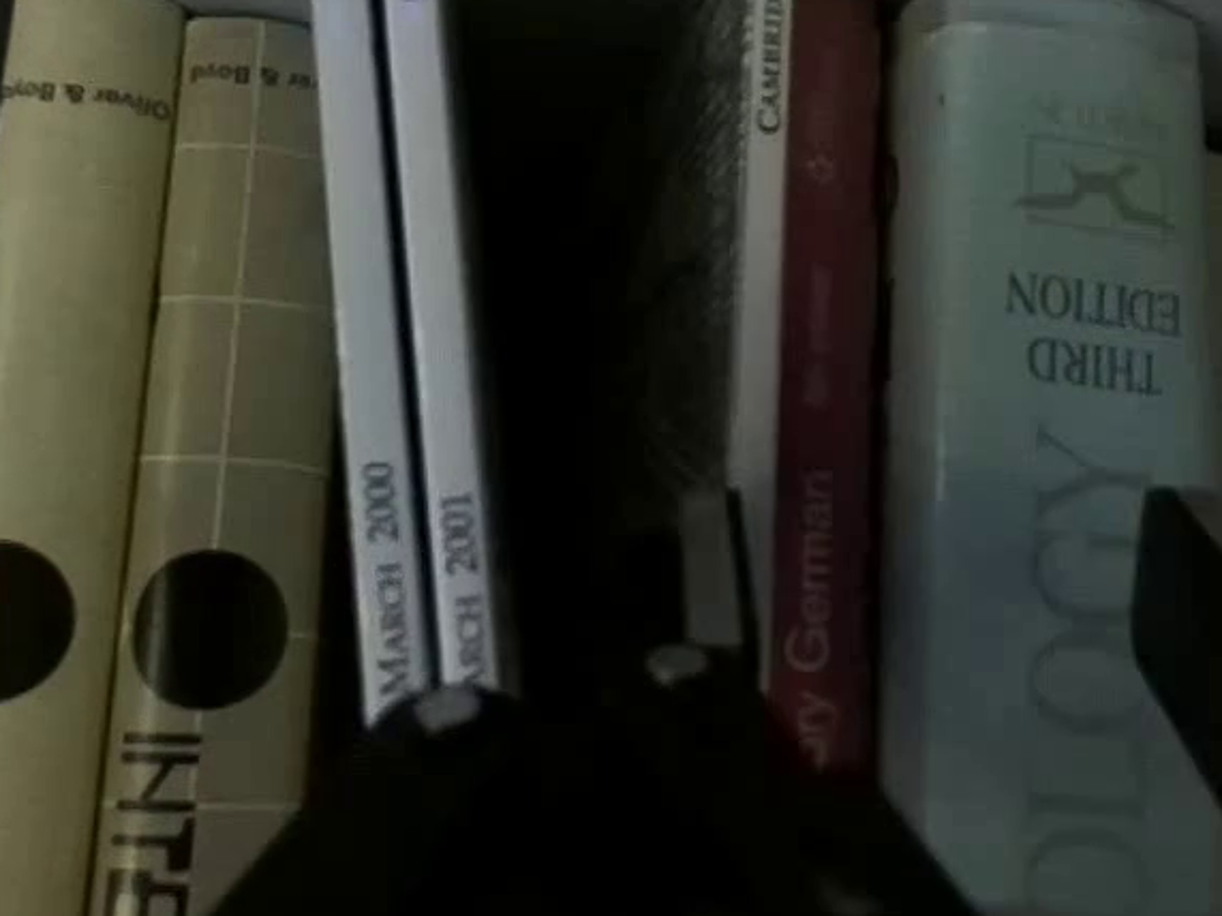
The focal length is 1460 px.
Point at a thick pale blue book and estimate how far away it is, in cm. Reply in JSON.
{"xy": [1051, 219], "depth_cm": 18.7}
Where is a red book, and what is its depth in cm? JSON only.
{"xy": [825, 497], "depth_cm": 18.9}
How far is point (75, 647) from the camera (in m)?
0.215
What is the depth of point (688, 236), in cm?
19.8
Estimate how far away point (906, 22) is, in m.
0.201
